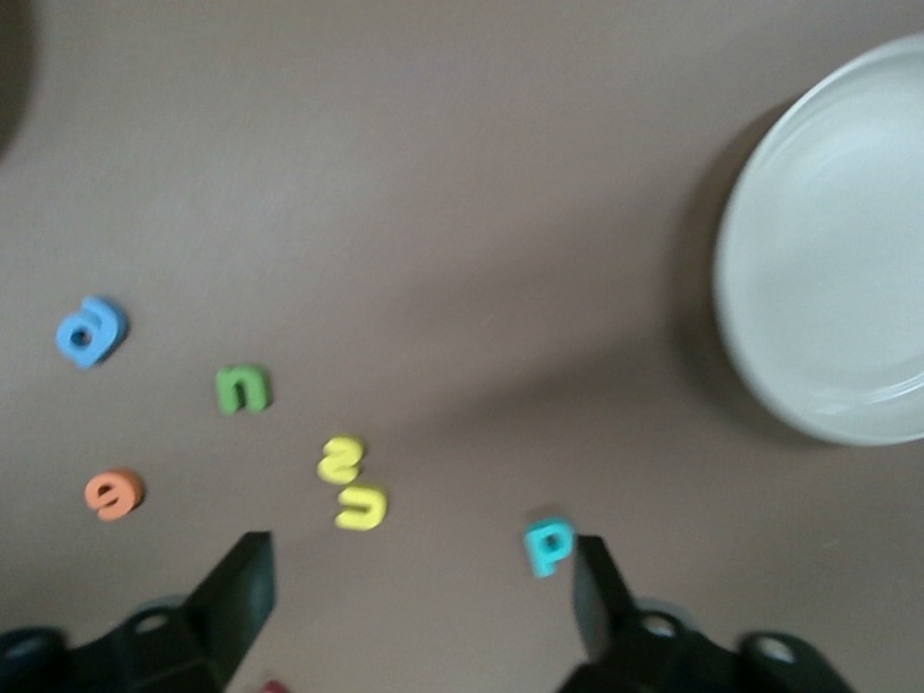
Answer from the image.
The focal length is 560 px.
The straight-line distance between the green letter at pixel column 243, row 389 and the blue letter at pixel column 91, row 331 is 79 mm.
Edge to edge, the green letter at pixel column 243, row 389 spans 26 mm.
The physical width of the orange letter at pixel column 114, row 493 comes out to 28 mm.
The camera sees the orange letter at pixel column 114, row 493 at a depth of 300 mm.
